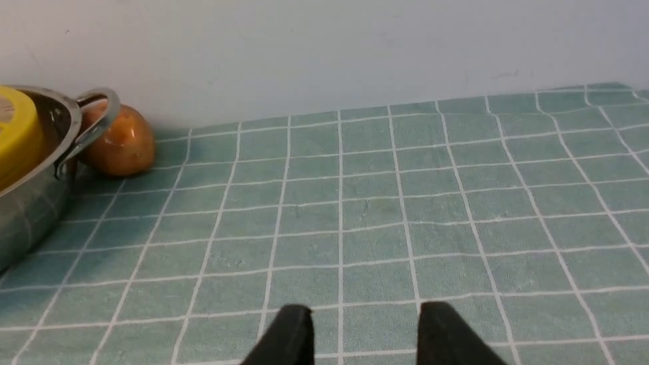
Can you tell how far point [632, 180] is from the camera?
Its depth is about 40.9 cm.
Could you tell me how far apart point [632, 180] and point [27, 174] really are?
40.2 cm
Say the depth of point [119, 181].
53.6 cm or so.
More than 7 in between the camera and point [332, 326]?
Yes.
